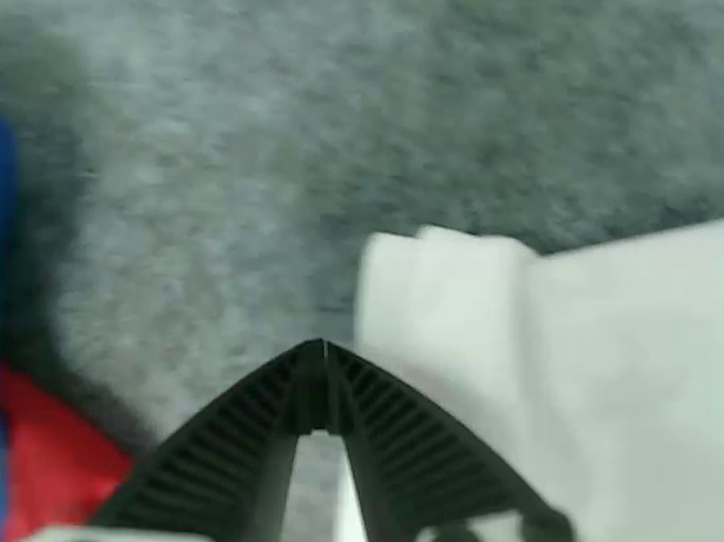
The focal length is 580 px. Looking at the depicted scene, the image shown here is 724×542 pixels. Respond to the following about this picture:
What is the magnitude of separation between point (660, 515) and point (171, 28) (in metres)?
0.15

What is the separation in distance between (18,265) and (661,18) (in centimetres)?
16.1

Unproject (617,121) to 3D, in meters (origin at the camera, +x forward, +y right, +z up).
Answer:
(0.126, 0.056, 0.033)

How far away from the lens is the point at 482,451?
93 millimetres

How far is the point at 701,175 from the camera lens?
0.12 meters

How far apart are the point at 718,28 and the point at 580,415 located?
8.7cm

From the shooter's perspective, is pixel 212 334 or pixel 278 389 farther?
pixel 212 334

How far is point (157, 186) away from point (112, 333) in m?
0.04

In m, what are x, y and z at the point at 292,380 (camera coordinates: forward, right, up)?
(0.114, -0.014, -0.022)

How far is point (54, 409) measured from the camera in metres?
0.14

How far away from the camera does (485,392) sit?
124 millimetres

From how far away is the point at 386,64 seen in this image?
0.13 m

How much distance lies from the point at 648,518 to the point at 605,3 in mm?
111

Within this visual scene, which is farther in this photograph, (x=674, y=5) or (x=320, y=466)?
(x=320, y=466)

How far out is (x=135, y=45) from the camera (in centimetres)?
13.7

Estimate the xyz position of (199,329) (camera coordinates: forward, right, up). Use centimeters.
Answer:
(14.4, -4.0, -1.4)

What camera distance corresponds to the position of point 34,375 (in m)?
0.15

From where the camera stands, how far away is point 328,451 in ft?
0.47

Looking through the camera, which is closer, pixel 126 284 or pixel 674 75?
pixel 674 75

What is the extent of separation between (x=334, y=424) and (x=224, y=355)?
1.55 inches

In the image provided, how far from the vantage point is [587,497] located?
127 millimetres
